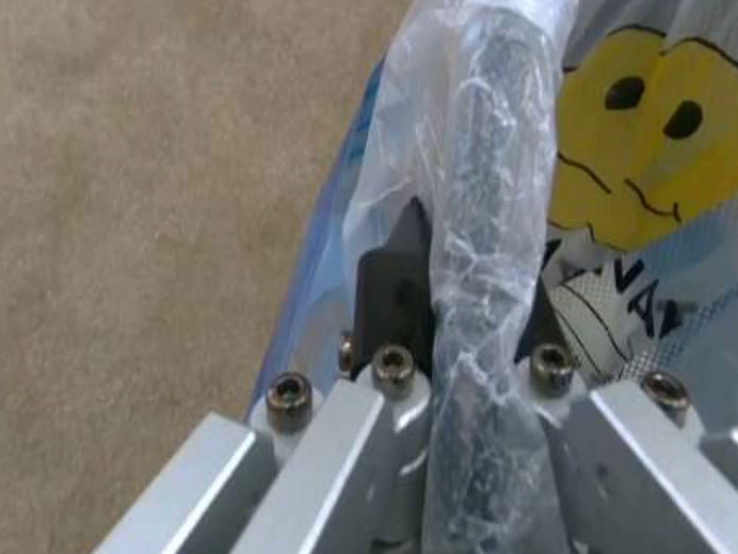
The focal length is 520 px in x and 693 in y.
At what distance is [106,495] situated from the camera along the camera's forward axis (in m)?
0.43

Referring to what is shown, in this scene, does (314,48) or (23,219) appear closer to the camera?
(23,219)

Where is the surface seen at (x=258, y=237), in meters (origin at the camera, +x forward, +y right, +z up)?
(0.551, -0.113, 0.031)

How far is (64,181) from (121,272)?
0.11 m

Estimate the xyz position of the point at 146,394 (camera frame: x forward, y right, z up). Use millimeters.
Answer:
(467, -193, -76)

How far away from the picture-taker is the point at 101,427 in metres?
0.45

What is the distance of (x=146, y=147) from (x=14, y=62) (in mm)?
185

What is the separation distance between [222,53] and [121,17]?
135 millimetres

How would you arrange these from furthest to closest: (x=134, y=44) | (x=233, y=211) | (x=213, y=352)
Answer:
(x=134, y=44) → (x=233, y=211) → (x=213, y=352)

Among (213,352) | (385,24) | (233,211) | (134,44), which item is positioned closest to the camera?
(213,352)

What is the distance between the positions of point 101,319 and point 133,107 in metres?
0.21

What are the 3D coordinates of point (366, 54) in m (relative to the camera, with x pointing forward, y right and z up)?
(0.696, -0.001, 0.225)

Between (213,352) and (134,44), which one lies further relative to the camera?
(134,44)

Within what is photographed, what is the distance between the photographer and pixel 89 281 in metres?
0.51

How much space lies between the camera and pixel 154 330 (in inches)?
19.43

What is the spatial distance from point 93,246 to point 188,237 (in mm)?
89

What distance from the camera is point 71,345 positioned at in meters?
0.48

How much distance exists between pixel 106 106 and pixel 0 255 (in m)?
0.17

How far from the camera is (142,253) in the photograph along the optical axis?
52.6cm

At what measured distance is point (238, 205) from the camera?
565 millimetres

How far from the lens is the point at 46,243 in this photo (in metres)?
0.52

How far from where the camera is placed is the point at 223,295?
20.38 inches

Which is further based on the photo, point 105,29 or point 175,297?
point 105,29
